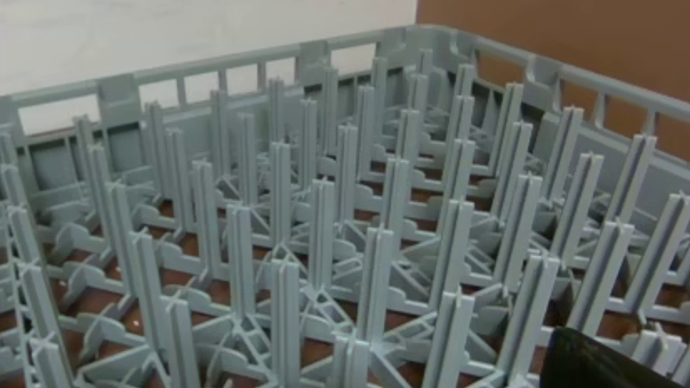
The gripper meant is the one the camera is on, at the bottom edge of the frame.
### In gripper-forward terms, how far away is the grey rack at <400, 193> from the tips?
It's 26 cm.

### The gripper must shift which way to line up with the grey rack at <400, 193>, left or right?
I'd say right.

